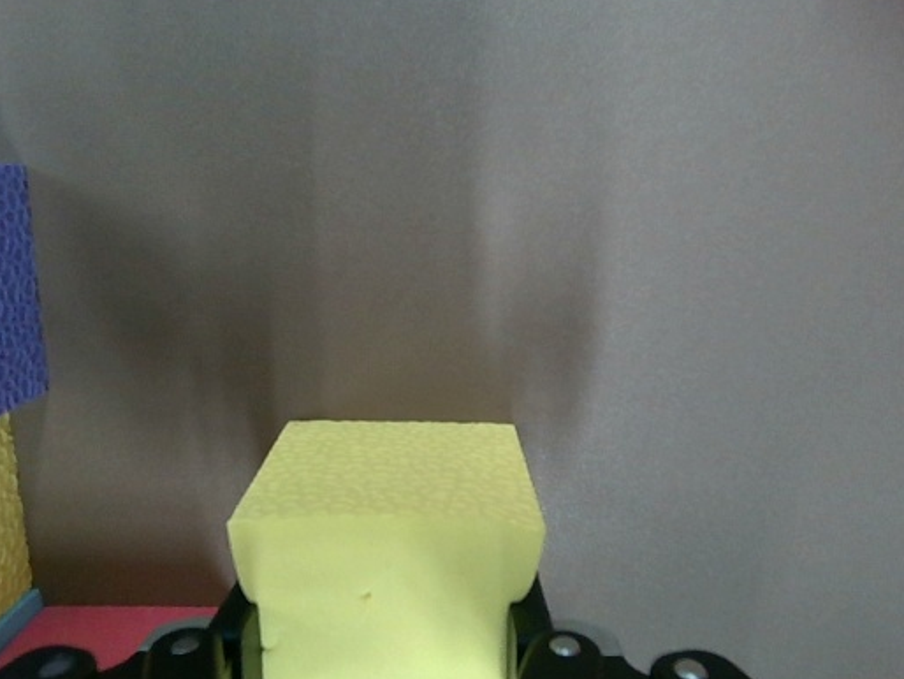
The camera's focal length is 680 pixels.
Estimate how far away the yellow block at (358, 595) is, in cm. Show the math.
True span ≈ 5.4 cm
Edge pixels: (248, 595), (521, 595)
Apparent span = 521 - 248 = 273 px
Distance from the camera = focal length · true span / apparent span = 680 · 5.4 / 273 = 13.5 cm
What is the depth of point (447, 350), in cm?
17.9
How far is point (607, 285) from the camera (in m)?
0.17
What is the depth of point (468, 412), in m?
0.18
